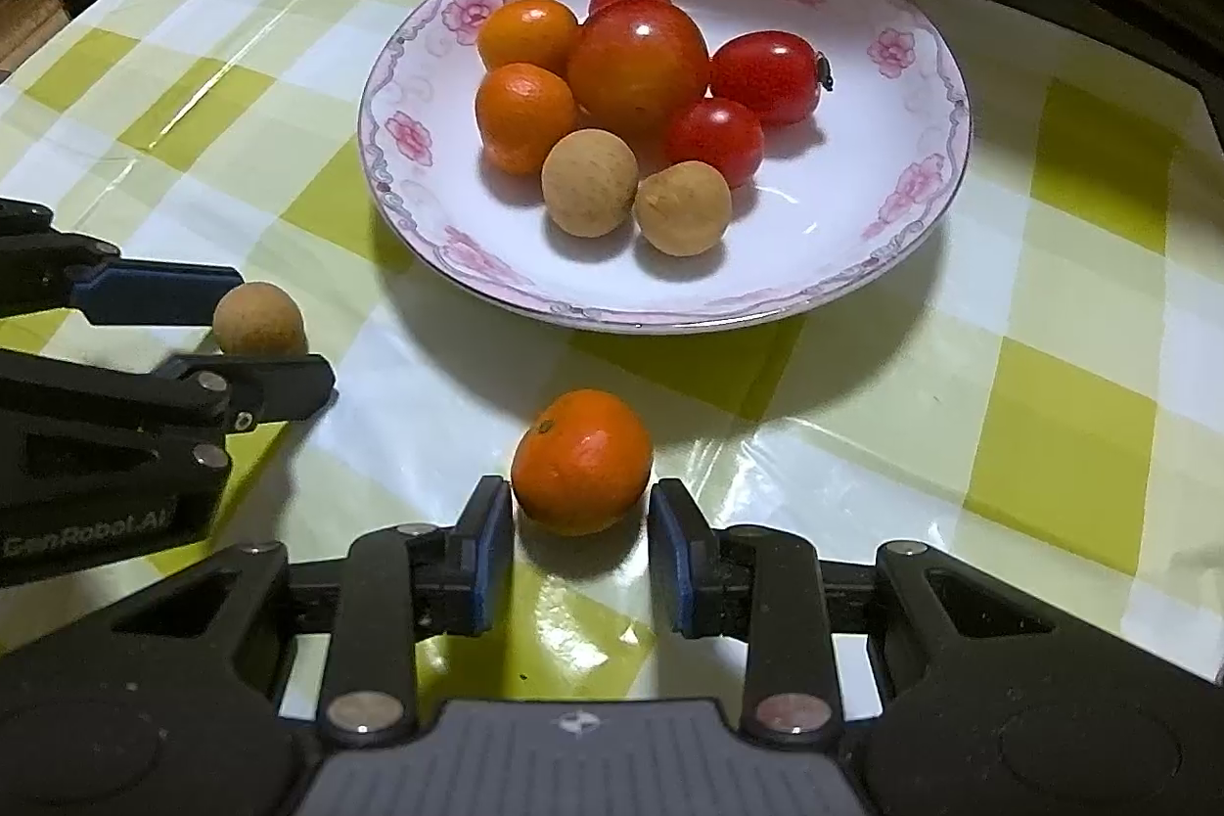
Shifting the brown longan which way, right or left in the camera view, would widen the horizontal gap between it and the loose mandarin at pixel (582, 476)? left
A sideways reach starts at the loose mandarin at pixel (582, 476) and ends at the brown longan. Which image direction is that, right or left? left
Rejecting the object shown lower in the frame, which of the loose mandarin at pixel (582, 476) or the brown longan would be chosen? the brown longan
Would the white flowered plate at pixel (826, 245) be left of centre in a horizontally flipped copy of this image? yes
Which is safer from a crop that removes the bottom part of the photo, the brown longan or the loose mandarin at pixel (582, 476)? the brown longan
